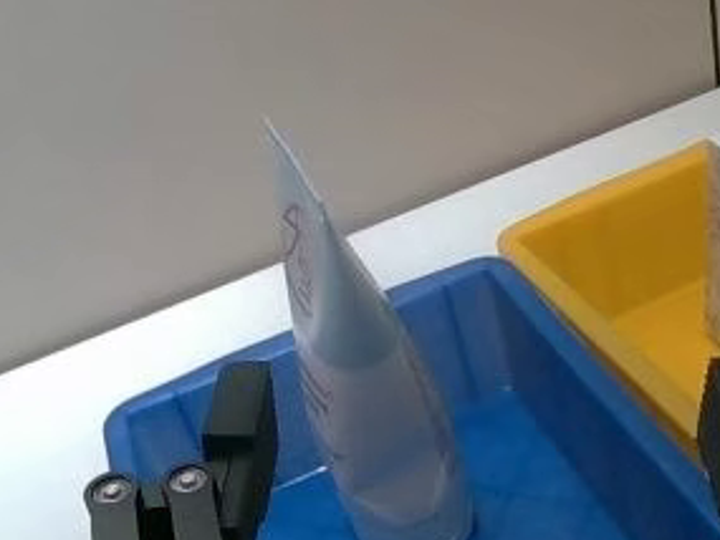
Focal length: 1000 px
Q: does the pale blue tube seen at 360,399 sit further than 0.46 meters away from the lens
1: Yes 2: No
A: 2: No
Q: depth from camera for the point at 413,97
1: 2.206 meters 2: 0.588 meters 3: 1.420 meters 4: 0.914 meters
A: 2: 0.588 meters
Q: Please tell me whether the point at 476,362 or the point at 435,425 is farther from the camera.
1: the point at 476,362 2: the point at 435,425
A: 1: the point at 476,362
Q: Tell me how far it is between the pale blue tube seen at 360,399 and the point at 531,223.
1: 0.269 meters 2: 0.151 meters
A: 2: 0.151 meters
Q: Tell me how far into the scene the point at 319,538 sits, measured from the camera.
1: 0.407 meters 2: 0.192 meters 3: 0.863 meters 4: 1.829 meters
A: 1: 0.407 meters
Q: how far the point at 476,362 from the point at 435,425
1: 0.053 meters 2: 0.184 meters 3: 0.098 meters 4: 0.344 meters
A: 3: 0.098 meters
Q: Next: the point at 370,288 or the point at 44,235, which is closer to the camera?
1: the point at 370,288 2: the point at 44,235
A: 1: the point at 370,288
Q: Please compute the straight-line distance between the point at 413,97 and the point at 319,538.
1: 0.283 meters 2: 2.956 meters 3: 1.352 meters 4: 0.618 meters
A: 1: 0.283 meters
